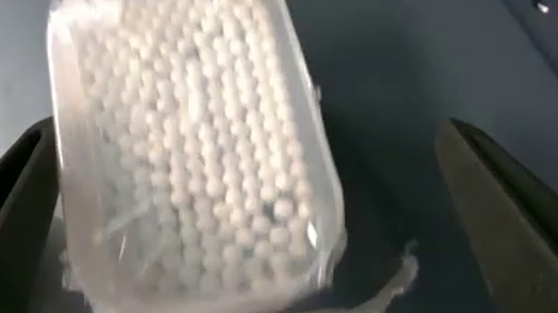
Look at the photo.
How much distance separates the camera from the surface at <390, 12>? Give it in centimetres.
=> 20.9
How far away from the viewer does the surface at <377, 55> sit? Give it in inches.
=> 8.1
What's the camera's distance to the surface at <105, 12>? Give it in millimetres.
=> 113
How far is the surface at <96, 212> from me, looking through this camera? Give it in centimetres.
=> 10.2
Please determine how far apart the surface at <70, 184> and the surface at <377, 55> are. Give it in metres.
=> 0.143
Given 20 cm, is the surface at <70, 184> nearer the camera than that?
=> yes
